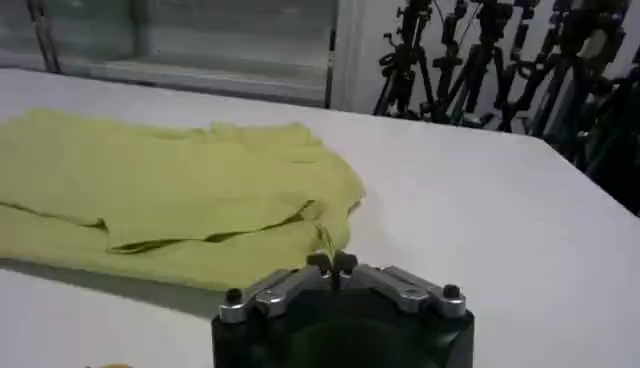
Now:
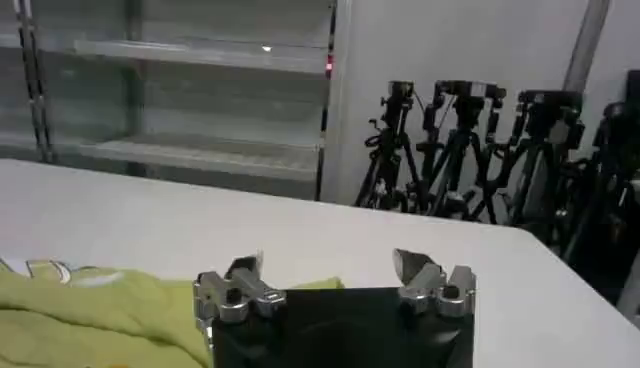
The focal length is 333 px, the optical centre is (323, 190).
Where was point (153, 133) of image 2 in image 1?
[160, 54]
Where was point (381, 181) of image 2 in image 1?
[394, 101]
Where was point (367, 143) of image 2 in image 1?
[381, 62]
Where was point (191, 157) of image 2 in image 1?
[199, 76]
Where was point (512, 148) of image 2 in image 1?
[539, 66]
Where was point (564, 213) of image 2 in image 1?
[586, 134]
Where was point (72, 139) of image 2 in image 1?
[79, 58]
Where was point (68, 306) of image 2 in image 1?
[74, 180]
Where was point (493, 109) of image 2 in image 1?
[522, 20]
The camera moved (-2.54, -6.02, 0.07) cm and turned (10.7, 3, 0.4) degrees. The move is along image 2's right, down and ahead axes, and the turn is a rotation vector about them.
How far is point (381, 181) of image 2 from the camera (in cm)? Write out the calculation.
In image 1: (394, 101)
Lens distortion: small
With the camera's turn undone = (394, 101) rotated by (-10.7, -3, -0.4) degrees = (374, 165)
Shift in y = 165 - 181 = -16 px
Pixels from centre = 165 - 190 = -25 px
Depth = (focal length * move down - pixels from centre * move ahead) / shift = (333 * (-6.02) - (-25) * 0.07) / (-16) = (-2004.66 - (-1.75)) / (-16) = -2002.91 / (-16) = 125.2 cm
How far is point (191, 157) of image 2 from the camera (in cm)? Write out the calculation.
In image 1: (199, 76)
Lens distortion: small
With the camera's turn undone = (199, 76) rotated by (-10.7, -3, -0.4) degrees = (184, 141)
Shift in y = 141 - 157 = -16 px
Pixels from centre = 141 - 190 = -49 px
Depth = (focal length * move down - pixels from centre * move ahead) / shift = (333 * (-6.02) - (-49) * 0.07) / (-16) = (-2004.66 - (-3.43)) / (-16) = -2001.23 / (-16) = 125.1 cm
